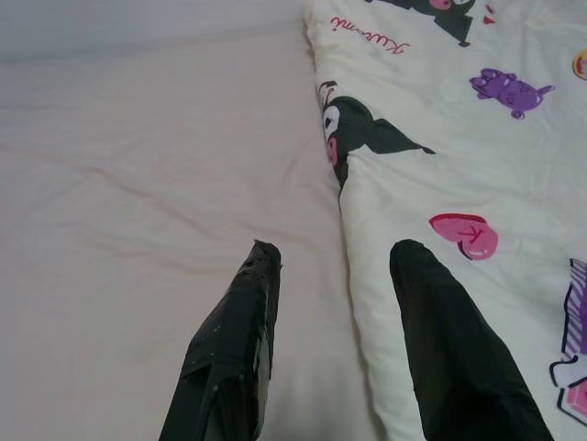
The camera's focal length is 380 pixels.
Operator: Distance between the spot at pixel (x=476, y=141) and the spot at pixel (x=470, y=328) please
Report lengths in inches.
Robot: 18.8 inches
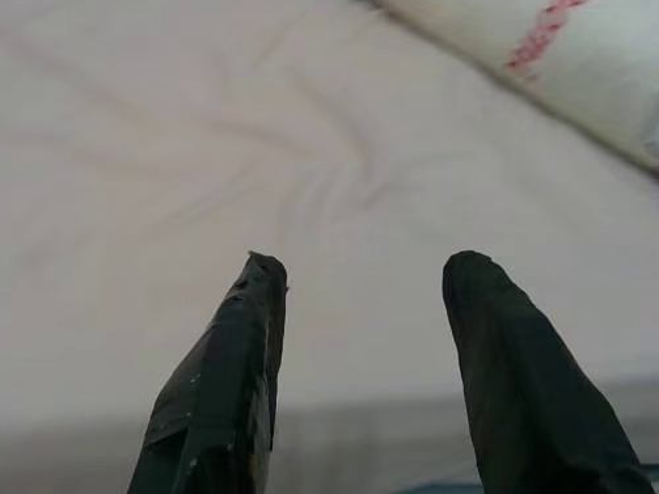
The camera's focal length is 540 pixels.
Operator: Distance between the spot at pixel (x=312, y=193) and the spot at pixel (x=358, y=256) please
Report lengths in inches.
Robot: 2.9 inches
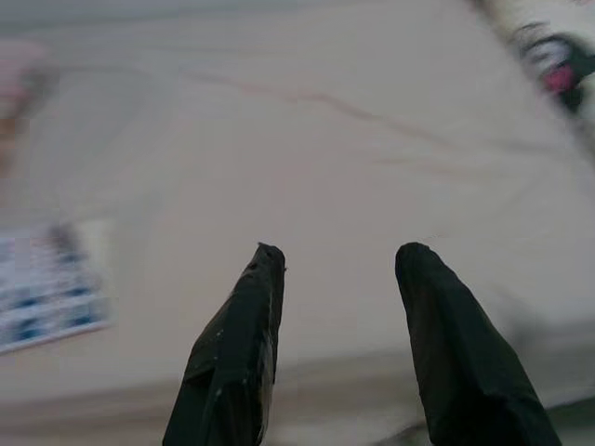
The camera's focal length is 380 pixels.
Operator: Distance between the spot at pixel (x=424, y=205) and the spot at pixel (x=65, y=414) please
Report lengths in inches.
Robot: 17.4 inches
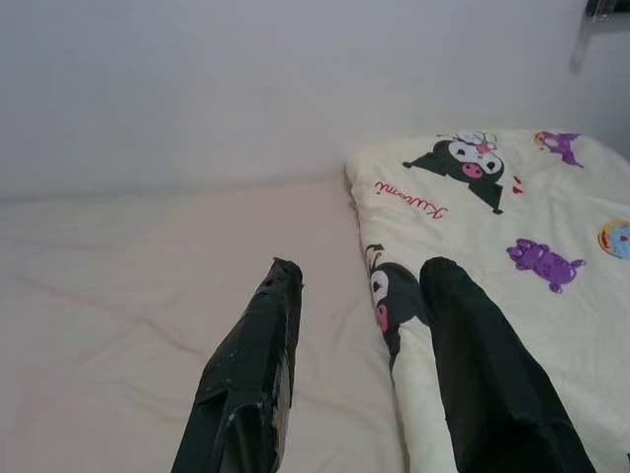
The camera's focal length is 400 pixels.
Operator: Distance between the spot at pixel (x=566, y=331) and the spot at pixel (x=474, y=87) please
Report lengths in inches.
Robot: 22.4 inches
